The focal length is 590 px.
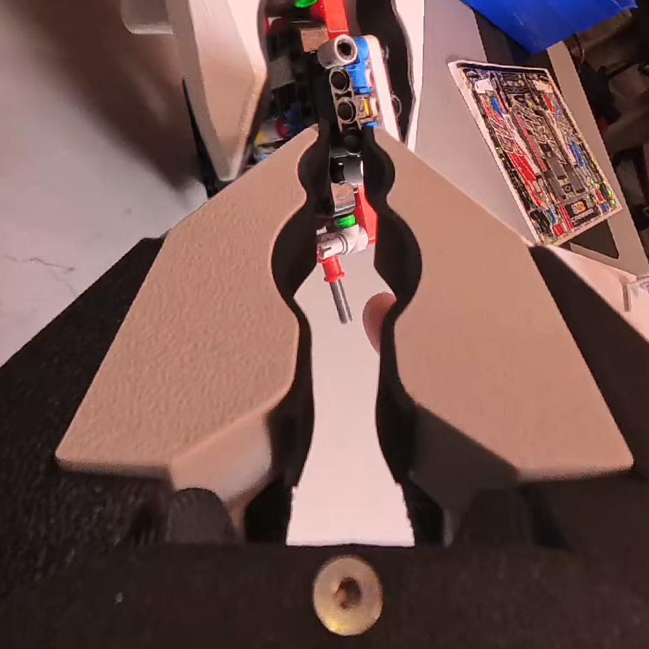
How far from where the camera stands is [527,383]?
0.246 feet

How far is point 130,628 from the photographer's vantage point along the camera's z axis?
5.6 cm

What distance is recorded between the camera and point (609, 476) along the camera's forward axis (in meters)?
0.067

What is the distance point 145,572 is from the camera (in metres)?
0.058

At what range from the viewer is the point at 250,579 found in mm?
58

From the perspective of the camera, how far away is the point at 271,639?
0.055 metres

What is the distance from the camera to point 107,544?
2.53 inches
